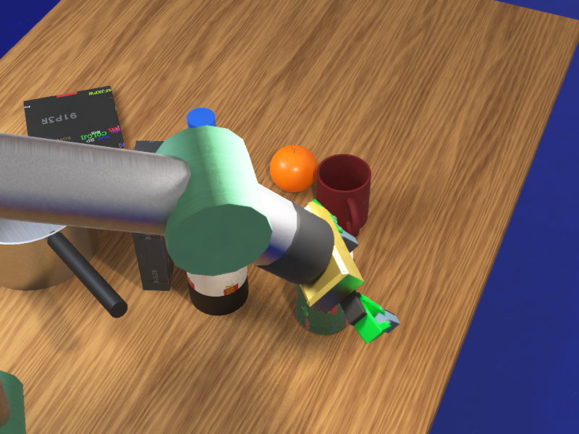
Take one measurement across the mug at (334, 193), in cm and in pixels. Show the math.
Actual span: about 6.9 cm
Edge pixels: (316, 192), (368, 197)
Span in pixels = sqrt((368 - 316)^2 + (197 - 192)^2) = 52 px
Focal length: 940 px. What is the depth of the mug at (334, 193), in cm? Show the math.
Distance = focal length * actual span / span in pixels = 940 * 6.9 / 52 = 124.7 cm
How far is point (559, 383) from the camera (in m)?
2.102
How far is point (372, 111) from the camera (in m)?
1.447
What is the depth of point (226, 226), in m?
0.692
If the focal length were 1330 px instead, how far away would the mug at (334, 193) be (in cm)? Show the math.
Distance = focal length * actual span / span in pixels = 1330 * 6.9 / 52 = 176.5 cm
